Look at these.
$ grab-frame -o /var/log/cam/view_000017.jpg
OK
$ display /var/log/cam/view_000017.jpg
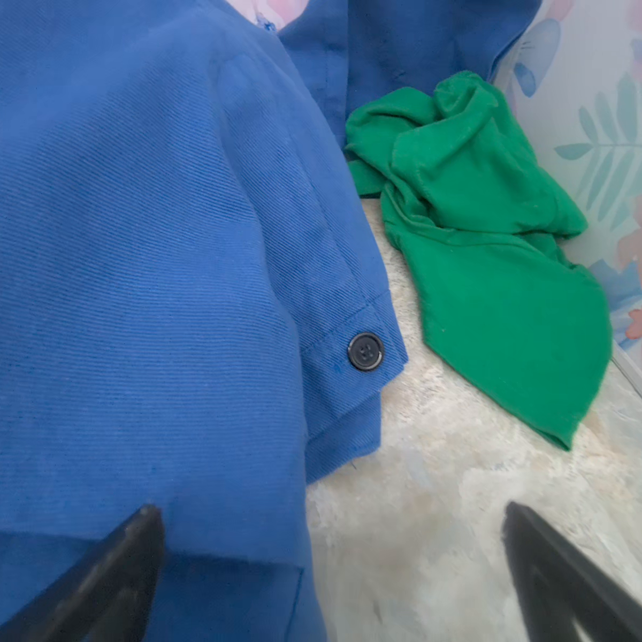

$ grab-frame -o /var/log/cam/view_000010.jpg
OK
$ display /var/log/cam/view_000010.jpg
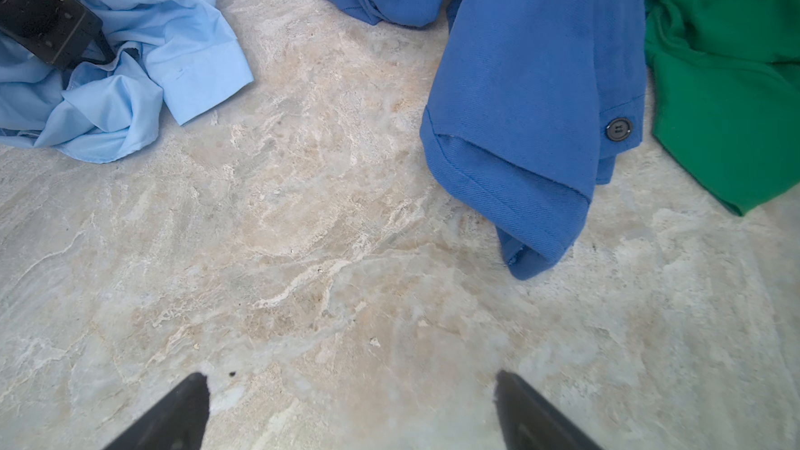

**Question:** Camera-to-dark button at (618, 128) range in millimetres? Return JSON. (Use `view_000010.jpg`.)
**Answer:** {"answer_mm": 277}

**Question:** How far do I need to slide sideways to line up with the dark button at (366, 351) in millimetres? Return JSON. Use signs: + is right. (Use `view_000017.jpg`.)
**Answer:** {"right_mm": 15}

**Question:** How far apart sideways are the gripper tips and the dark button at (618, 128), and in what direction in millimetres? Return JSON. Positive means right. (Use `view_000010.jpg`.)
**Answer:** {"right_mm": 241}

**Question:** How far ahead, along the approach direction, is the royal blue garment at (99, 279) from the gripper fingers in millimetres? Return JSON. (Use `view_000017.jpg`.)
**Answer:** {"answer_mm": 50}

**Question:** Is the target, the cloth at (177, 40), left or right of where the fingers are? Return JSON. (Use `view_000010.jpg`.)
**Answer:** {"answer": "left"}

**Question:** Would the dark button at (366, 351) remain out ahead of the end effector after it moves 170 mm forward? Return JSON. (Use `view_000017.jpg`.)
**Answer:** {"answer": false}

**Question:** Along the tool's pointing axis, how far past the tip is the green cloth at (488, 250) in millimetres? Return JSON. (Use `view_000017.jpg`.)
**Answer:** {"answer_mm": 204}

